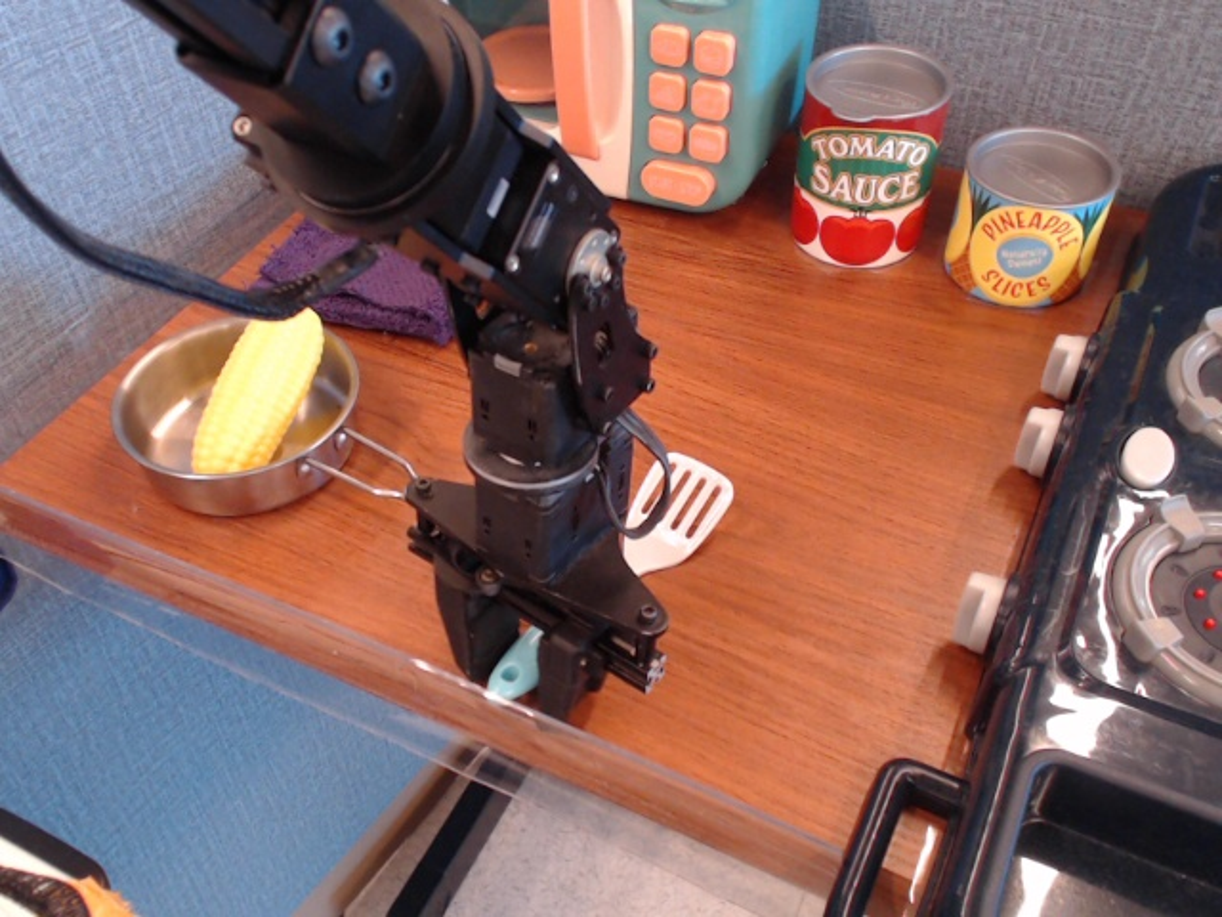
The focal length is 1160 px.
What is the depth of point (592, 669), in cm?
37.1
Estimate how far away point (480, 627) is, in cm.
39.9
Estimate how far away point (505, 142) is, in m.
0.247
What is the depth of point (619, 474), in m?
0.365
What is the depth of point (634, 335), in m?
0.320
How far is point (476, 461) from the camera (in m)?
0.330
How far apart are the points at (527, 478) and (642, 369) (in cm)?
4.6
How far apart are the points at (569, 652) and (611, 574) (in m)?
0.027
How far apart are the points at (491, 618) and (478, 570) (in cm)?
2.7
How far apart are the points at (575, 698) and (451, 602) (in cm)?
5.2
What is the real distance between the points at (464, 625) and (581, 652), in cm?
5.2
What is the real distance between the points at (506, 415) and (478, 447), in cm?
1.8
